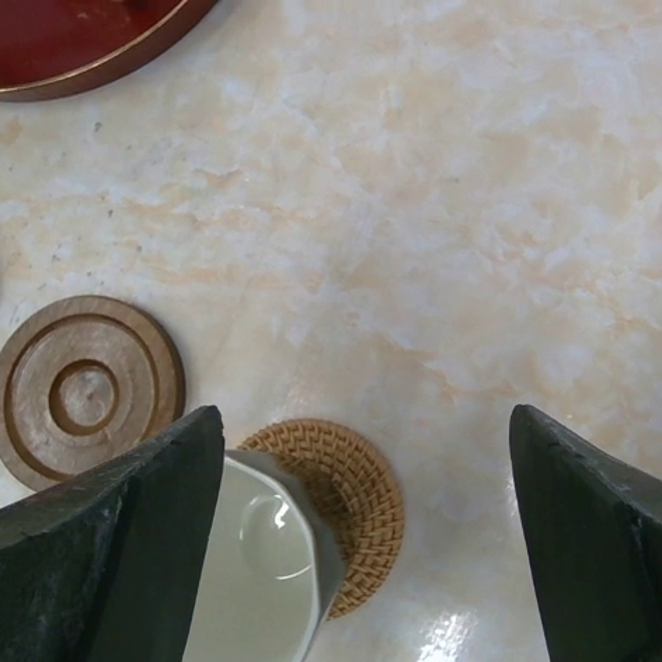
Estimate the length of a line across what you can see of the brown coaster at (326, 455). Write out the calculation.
Actual size ~ 9.1 cm
Opposite edges: (295, 419), (381, 582)
Size in the image = sqrt((381 - 295)**2 + (582 - 419)**2) = 184 px
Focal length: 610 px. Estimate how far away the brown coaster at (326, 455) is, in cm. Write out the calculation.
Distance = focal length * actual size / size in the image = 610 * 9.1 / 184 = 30.2 cm
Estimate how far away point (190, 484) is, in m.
0.121
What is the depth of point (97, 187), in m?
0.353
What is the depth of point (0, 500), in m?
0.329
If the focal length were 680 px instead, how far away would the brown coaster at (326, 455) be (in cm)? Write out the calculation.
Distance = focal length * actual size / size in the image = 680 * 9.1 / 184 = 33.6 cm
